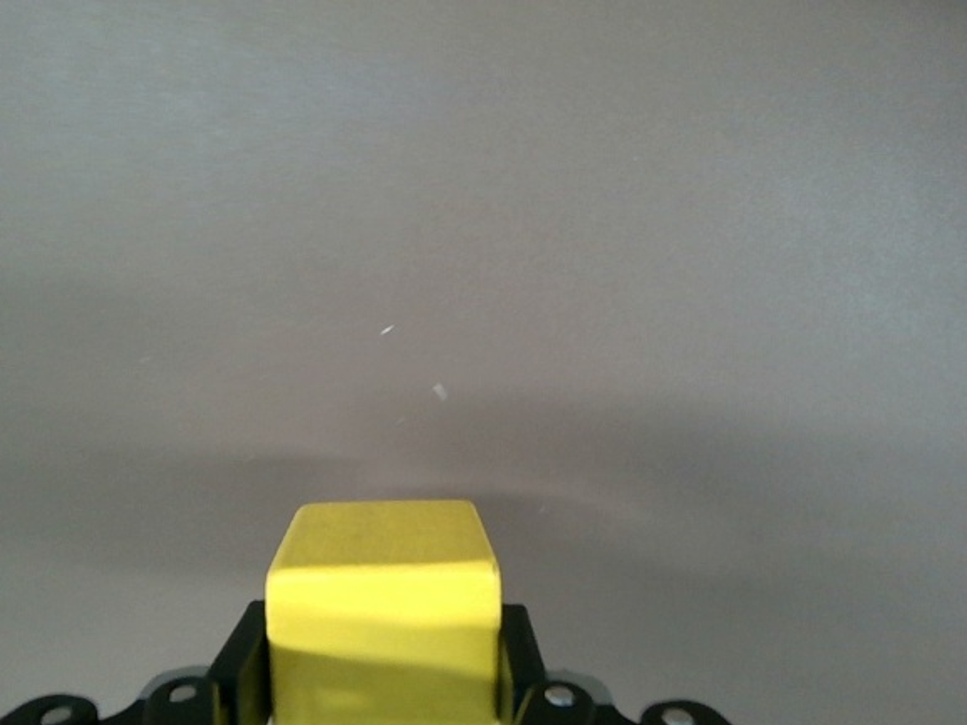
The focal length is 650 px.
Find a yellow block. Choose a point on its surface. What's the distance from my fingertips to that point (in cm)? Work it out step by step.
Where the fingertips would meet: at (392, 640), depth ≈ 16.4 cm
Yellow block: at (384, 590), depth ≈ 14.0 cm
Forward = object depth - fingertip depth = 14.0 - 16.4 = -2.4 cm
Right of the fingertips ≈ 0.0 cm
Down from the fingertips ≈ -2.0 cm
Total distance = √(forward² + right² + down²) = √((-2.4)² + 0.0² + (-2.0)²) = 3.1 cm
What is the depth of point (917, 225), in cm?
23.0
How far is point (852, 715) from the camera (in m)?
0.273
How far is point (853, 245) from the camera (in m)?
0.231
